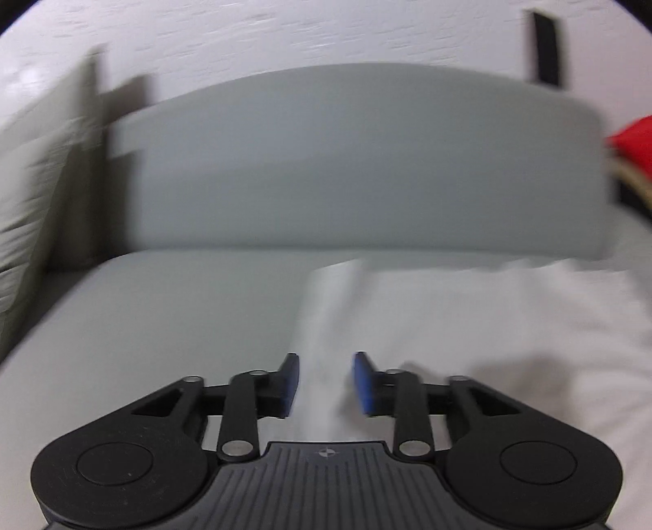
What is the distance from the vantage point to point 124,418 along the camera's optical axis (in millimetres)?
64

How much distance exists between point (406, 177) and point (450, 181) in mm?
62

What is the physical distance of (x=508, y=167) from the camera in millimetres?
350

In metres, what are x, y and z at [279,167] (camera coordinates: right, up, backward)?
(-0.071, 0.177, -0.418)

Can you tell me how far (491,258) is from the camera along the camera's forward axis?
33.8 centimetres

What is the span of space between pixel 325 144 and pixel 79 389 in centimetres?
42.2

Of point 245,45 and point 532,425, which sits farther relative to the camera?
point 245,45

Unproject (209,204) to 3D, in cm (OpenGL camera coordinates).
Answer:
(-19.1, 13.6, -45.6)

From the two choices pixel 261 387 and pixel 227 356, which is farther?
pixel 227 356

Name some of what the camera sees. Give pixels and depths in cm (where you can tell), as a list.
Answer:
- grey sofa seat (163, 318): 29.3 cm
- grey sofa backrest (367, 163): 39.2 cm
- pale cushion (29, 196)
- white garment (489, 318): 25.6 cm

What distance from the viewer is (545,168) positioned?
0.34 metres

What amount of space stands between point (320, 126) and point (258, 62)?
0.24 m

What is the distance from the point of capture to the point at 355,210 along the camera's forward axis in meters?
0.41

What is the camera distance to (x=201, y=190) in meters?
0.45

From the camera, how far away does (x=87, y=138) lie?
35.3 centimetres

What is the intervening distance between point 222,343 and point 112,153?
0.51 meters

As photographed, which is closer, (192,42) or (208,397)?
(208,397)

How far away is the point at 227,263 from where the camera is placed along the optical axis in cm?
37.7
